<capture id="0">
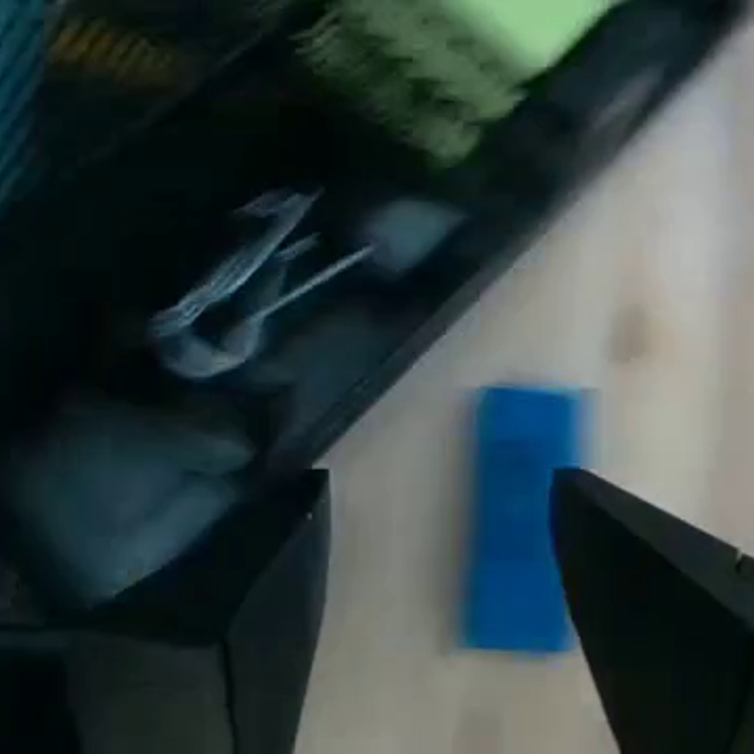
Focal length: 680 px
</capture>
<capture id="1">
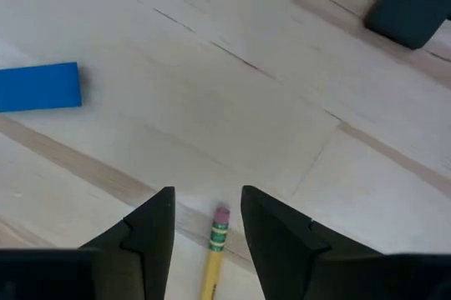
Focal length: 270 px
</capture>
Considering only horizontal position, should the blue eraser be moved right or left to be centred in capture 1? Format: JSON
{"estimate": "right"}
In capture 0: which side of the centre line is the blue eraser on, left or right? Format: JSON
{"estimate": "right"}
